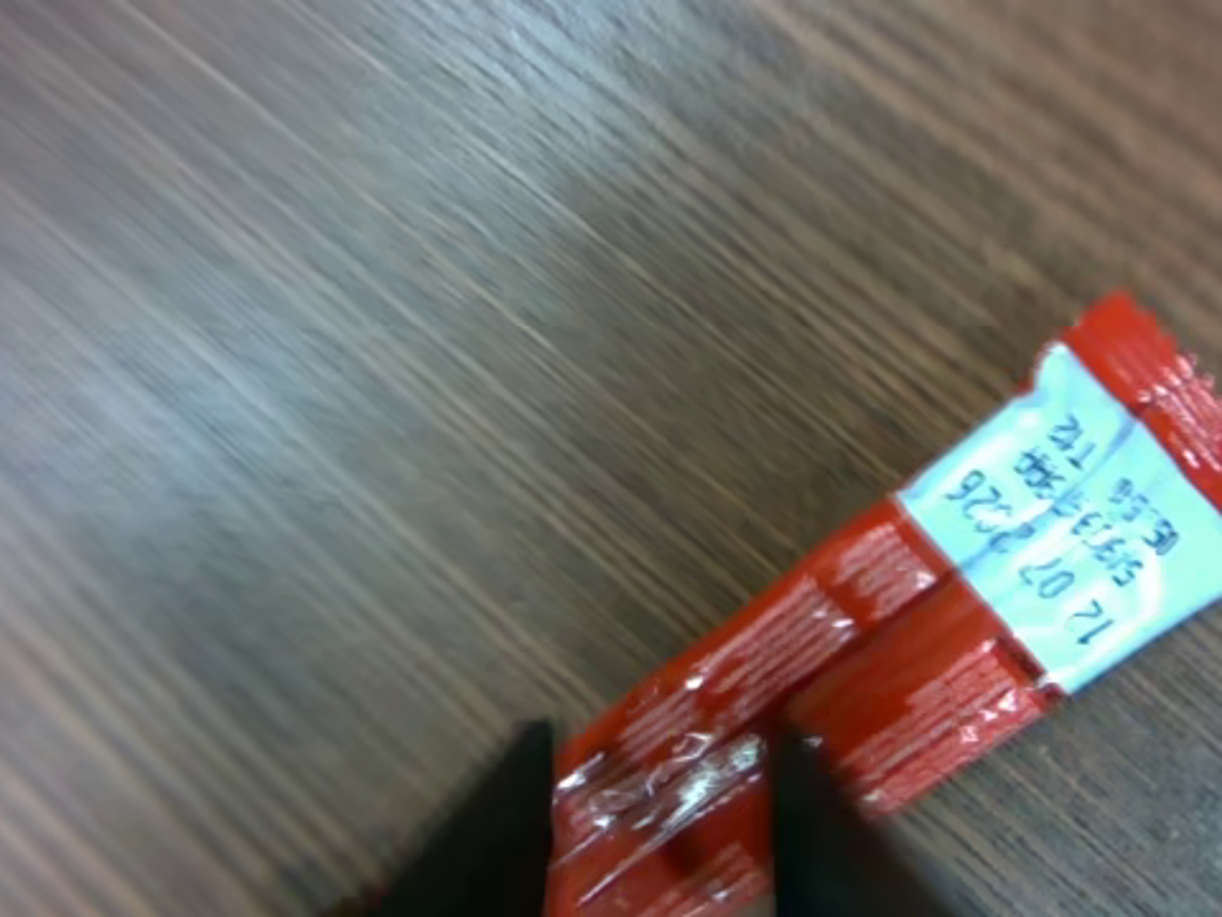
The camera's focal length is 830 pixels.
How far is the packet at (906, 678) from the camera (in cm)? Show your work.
True span ≈ 2.9 cm
Edge pixels: (807, 560), (971, 757)
Span in the image = sqrt((971 - 807)^2 + (757 - 560)^2) = 256 px
Depth = focal length * true span / span in the image = 830 * 2.9 / 256 = 9.4 cm
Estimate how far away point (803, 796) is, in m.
0.073
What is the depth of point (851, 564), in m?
0.089
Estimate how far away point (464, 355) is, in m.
0.111
